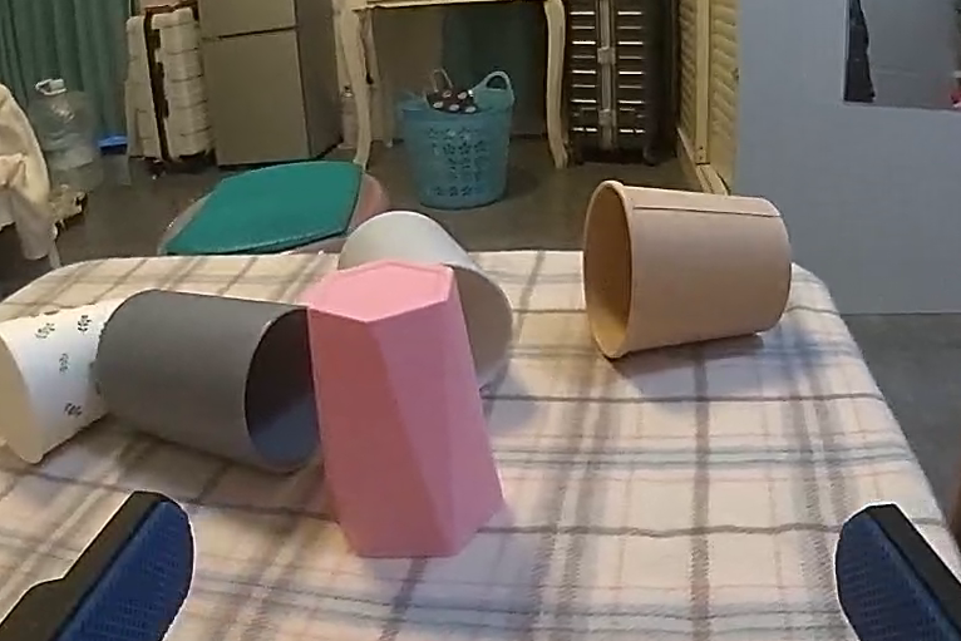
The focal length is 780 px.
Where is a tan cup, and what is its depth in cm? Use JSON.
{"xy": [676, 265], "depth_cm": 35.0}
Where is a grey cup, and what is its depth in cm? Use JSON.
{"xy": [202, 373], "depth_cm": 28.8}
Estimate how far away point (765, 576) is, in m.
0.242
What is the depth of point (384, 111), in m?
2.818
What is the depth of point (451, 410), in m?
0.254
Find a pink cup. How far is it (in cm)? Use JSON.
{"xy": [410, 468], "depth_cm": 25.1}
